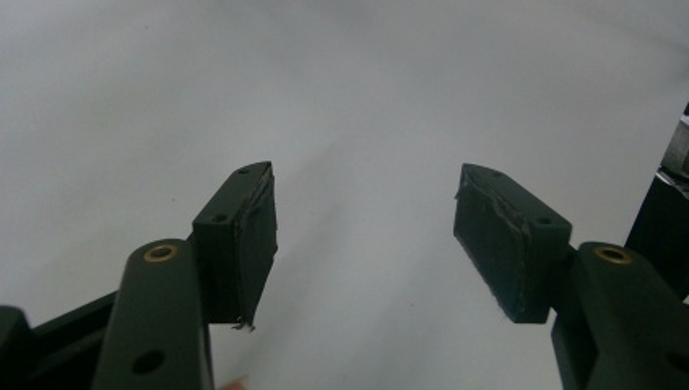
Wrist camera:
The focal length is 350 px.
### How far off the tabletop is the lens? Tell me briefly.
It's 16 cm up.

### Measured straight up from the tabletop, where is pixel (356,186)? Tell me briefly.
It's 0 cm up.

